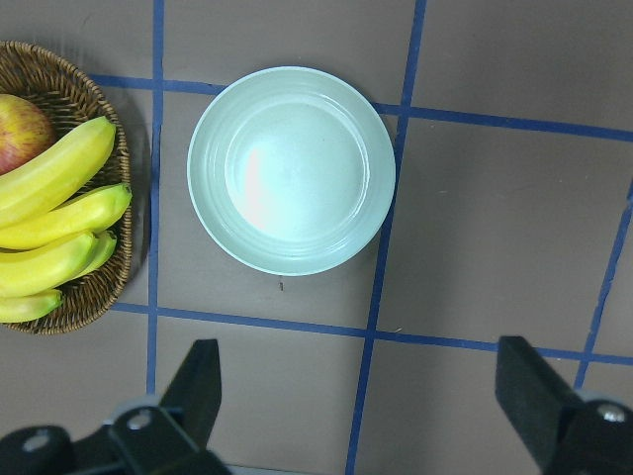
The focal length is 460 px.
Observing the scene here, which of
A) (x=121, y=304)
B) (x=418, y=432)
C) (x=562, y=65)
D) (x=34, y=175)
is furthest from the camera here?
(x=418, y=432)

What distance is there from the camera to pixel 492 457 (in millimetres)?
541

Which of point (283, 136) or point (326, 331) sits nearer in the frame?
point (283, 136)

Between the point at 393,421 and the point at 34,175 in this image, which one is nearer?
the point at 34,175

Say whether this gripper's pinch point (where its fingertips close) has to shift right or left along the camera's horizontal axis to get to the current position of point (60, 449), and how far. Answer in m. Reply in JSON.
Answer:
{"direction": "left", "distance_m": 0.064}

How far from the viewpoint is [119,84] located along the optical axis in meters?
0.44

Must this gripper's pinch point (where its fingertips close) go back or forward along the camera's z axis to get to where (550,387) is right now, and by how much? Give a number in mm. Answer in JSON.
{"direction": "back", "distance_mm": 47}

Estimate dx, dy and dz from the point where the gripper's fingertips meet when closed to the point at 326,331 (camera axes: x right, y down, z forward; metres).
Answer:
(-0.009, 0.065, 0.344)

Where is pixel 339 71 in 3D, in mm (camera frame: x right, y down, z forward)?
(14, -155, 438)

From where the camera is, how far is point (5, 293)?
1.361 feet

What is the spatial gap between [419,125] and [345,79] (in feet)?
0.27

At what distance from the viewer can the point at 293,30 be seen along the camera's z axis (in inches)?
16.91

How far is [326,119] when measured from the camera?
1.454 feet

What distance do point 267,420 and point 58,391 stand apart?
0.794 ft

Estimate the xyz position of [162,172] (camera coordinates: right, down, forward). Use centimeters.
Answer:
(-16.3, -6.4, 46.4)

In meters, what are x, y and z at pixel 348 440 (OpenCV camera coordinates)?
(0.028, 0.238, 0.538)

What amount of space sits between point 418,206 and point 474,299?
11.9 centimetres

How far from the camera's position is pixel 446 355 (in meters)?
0.51

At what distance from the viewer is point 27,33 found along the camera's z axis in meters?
0.43

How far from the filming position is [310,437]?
0.54m

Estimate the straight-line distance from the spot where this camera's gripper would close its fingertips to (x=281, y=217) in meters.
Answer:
0.32

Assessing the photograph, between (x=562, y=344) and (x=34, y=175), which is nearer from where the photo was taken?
(x=34, y=175)

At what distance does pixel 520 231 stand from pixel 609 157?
0.11 m

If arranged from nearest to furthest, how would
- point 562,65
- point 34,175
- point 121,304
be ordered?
point 34,175 < point 562,65 < point 121,304

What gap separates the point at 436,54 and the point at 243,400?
0.42m

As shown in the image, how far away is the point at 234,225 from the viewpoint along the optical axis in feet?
1.52

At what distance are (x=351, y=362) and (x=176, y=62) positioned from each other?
0.36 meters
